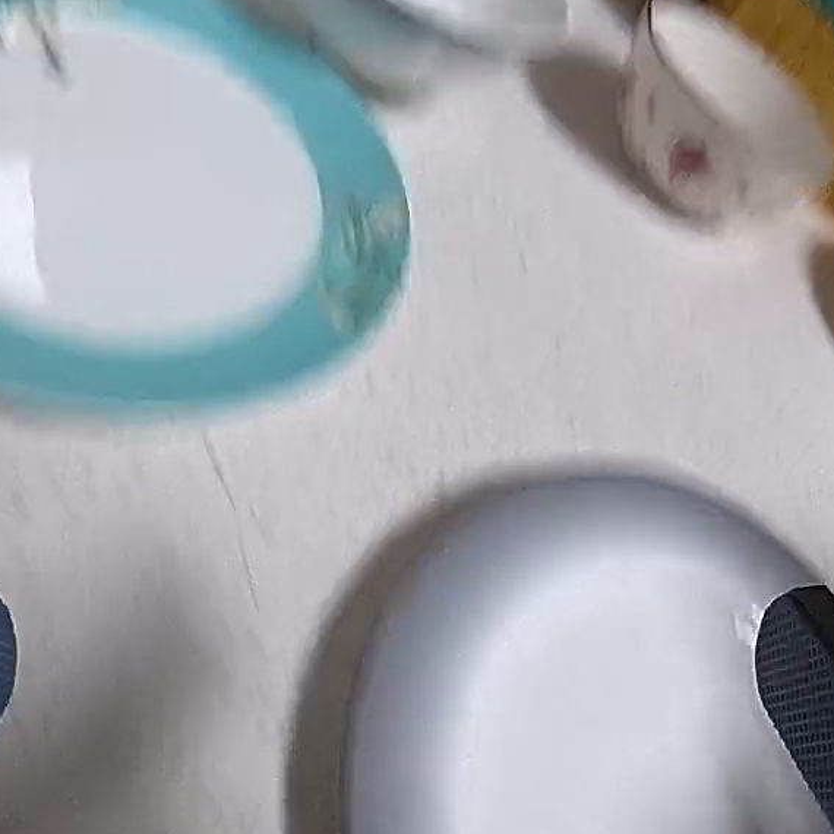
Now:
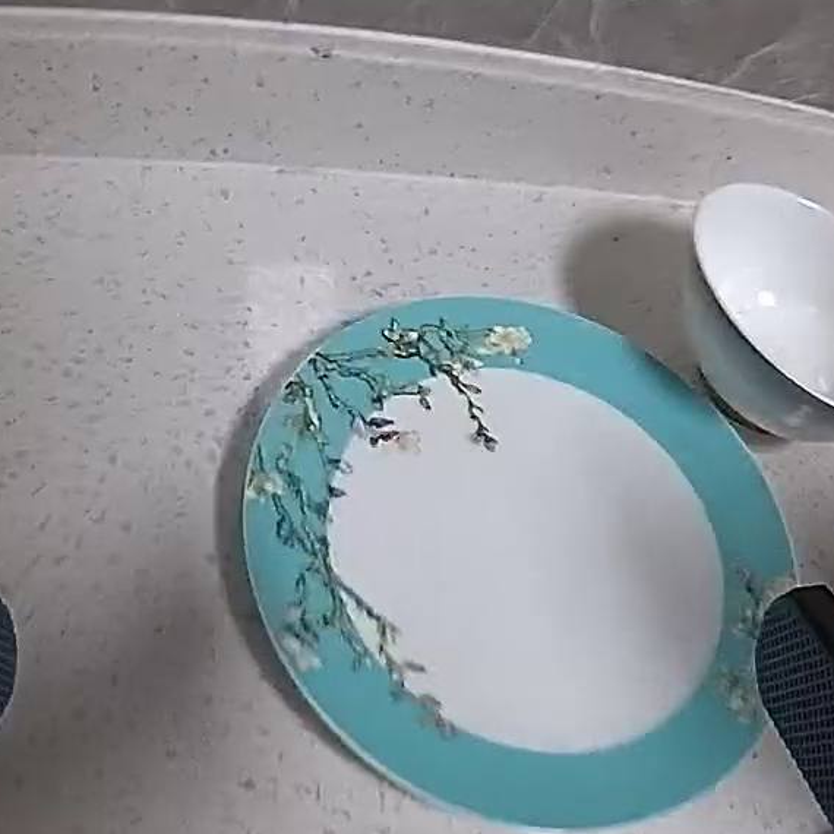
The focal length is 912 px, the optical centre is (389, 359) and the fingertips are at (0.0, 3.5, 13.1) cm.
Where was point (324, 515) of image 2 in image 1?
out of view
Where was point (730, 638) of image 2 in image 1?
[330, 263]
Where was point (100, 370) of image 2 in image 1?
out of view
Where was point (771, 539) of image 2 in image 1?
[382, 178]
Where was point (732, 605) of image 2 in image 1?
[333, 229]
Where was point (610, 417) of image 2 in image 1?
[201, 60]
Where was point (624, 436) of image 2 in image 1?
[215, 77]
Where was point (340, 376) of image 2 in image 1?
out of view
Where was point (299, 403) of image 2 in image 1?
out of view
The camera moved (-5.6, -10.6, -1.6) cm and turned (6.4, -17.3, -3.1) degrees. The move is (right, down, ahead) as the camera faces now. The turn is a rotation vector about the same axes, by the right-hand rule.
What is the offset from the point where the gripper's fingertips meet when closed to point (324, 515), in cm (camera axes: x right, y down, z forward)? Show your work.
Same point in image 1: out of view, so can't triangulate
Estimated depth: about 30.7 cm
Right of the camera = (x - centre x) * depth / focal length = (324 - 389) * 30.7 / 912 = -2.2 cm
Down from the camera = (y - centre y) * depth / focal length = (515 - 359) * 30.7 / 912 = 5.3 cm
Offset = (right, down, depth) - fingertips = (-2.2, 5.3, 30.7) - (0.0, 3.5, 13.1) = (-2.2, 1.8, 17.6) cm
Between the fingers? no
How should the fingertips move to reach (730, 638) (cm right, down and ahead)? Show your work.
Same point in image 1: (330, 263)
Lens distortion: too large to triangulate
Estimated depth: about 31.8 cm
Right of the camera: about 13.0 cm
Down from the camera: about 10.6 cm
Offset = (right, down, depth) - fingertips = (13.0, 10.6, 31.8) - (0.0, 3.5, 13.1) = (13.0, 7.1, 18.7) cm
Between the fingers? no
